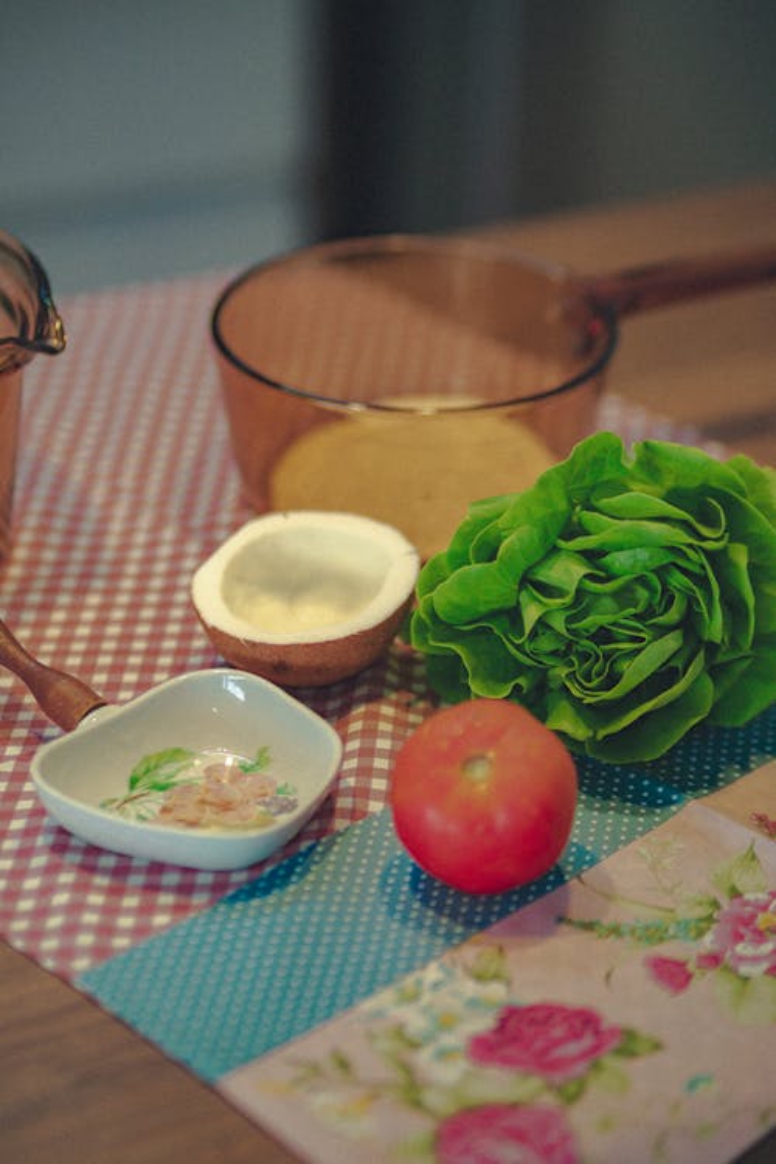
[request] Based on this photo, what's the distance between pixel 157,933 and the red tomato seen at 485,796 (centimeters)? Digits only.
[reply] 13.2
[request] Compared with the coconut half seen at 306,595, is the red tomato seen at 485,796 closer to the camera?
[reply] yep
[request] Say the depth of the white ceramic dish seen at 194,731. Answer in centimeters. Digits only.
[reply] 80.0
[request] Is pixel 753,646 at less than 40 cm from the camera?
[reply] nope
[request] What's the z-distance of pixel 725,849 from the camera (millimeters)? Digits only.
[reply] 775
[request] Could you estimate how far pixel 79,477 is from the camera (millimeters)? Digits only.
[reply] 1037
